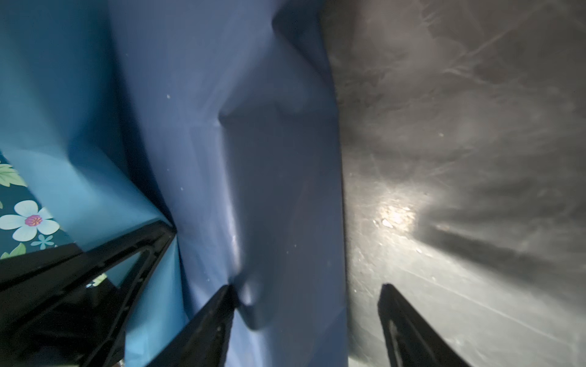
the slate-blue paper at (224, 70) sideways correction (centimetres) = left by 2.4
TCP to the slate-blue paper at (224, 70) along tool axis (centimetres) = 0.7
